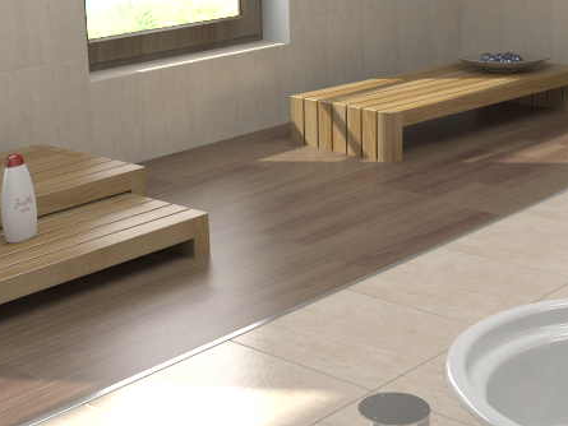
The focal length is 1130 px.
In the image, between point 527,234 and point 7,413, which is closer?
point 7,413

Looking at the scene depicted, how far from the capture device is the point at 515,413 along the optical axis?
3152 millimetres

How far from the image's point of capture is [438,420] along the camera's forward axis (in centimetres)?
261

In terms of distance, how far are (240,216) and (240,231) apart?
7.3 inches

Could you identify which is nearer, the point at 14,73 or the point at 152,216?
the point at 152,216

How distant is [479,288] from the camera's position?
3407mm

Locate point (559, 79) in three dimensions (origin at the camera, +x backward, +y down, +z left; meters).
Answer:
(-5.60, -0.66, -1.35)

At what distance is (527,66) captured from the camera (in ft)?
18.4

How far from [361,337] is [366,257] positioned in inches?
26.0

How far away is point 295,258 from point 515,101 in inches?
106

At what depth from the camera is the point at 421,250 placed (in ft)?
12.3

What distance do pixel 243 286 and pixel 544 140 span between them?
2.22 metres

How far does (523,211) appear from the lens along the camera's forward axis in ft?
13.6

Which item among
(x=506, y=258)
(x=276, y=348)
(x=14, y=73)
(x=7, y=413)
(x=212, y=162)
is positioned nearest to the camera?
(x=7, y=413)

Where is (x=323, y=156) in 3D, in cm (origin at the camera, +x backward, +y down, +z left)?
(-502, -25, -17)

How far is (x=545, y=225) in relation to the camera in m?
3.98

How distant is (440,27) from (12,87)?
2965 millimetres

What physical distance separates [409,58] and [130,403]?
404 cm

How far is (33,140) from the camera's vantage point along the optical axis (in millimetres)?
4555

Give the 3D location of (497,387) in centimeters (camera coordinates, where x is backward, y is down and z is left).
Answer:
(-304, 46, -56)

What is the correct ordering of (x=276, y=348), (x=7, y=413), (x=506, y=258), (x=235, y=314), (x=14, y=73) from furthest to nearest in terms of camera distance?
(x=14, y=73) → (x=506, y=258) → (x=235, y=314) → (x=276, y=348) → (x=7, y=413)

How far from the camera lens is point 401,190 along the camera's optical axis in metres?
4.45

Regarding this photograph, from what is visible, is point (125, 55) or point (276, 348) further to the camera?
point (125, 55)
